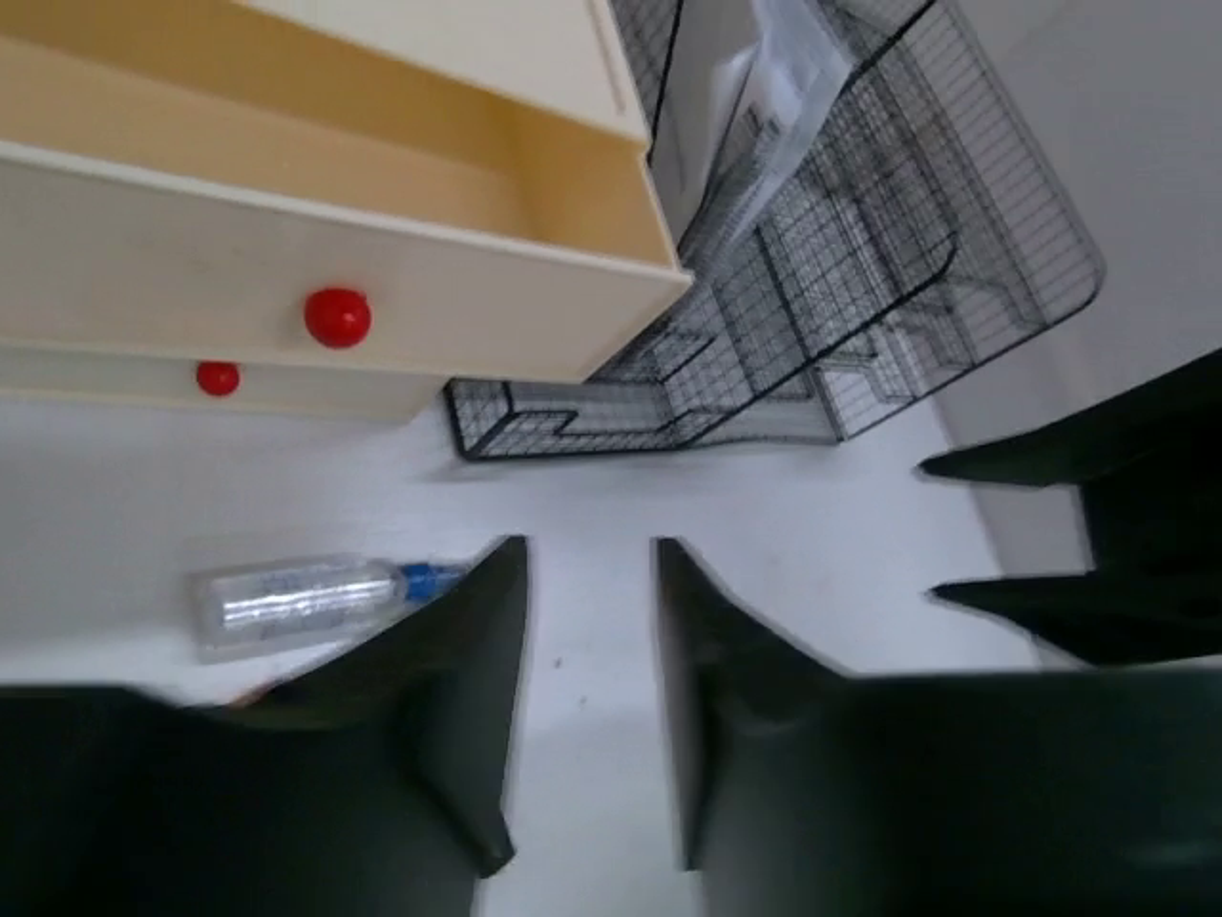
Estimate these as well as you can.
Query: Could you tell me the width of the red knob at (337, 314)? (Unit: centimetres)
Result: 1.8
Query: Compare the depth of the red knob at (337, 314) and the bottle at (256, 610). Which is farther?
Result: bottle
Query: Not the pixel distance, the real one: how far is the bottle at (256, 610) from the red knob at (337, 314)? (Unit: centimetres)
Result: 20.6
